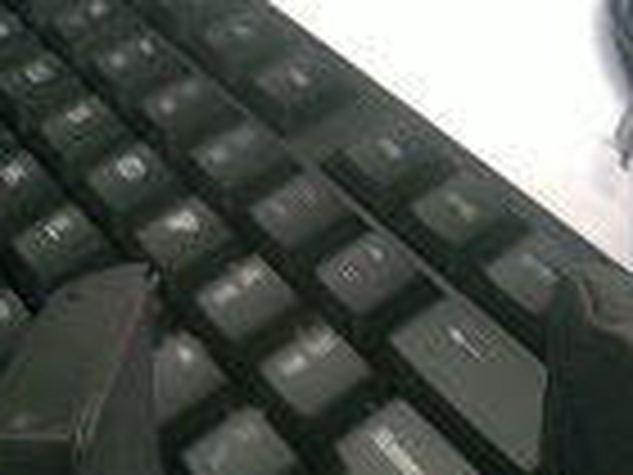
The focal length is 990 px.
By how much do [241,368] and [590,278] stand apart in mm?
78

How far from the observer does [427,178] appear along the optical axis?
18.6 centimetres

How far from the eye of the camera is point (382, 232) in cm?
17.6

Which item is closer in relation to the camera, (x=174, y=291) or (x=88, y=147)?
(x=174, y=291)

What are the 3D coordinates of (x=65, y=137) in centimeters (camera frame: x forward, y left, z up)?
(19.6, 5.1, 2.0)

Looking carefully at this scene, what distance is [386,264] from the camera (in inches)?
6.72

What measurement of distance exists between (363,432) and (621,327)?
2.77 inches

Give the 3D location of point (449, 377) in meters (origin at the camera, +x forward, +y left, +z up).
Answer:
(0.156, -0.021, -0.022)

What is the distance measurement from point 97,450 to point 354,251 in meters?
0.103

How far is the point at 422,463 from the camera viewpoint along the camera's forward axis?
0.482 feet

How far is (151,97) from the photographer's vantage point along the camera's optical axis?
203 millimetres

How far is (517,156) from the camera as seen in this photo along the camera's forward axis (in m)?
0.220

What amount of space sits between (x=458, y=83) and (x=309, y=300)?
8.6 centimetres

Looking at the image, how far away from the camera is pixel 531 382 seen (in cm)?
15.5

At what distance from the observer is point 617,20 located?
0.785 feet

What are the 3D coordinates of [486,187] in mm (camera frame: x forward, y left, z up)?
(181, -30, 9)

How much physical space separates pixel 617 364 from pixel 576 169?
0.450ft

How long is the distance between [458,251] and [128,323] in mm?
94

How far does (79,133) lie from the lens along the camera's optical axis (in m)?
0.197
